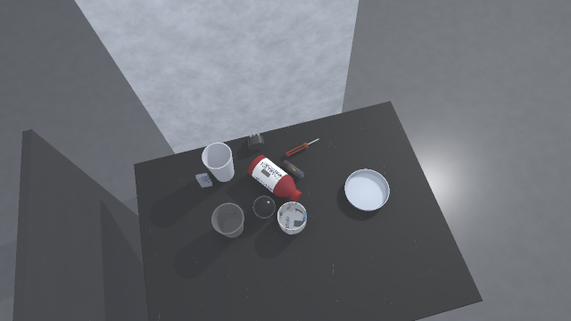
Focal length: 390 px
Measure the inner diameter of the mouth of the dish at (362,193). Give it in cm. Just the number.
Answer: 11.1
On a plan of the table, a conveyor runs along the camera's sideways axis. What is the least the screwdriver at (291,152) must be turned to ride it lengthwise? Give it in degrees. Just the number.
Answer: 28
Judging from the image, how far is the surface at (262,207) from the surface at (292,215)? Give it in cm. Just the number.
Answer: 8.9
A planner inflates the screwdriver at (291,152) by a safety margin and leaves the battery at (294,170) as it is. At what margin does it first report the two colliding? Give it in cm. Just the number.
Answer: 1.3
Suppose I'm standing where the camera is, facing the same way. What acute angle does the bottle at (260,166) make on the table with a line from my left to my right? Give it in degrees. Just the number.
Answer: 41
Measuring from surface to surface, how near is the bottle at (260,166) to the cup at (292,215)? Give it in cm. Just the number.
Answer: 0.8
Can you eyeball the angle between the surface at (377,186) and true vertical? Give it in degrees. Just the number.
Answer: 90
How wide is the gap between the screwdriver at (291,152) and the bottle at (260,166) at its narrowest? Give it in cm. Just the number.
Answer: 5.1
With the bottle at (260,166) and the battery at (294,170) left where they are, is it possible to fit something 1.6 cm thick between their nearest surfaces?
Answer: Yes.
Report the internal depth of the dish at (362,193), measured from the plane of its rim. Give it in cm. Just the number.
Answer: 1.5
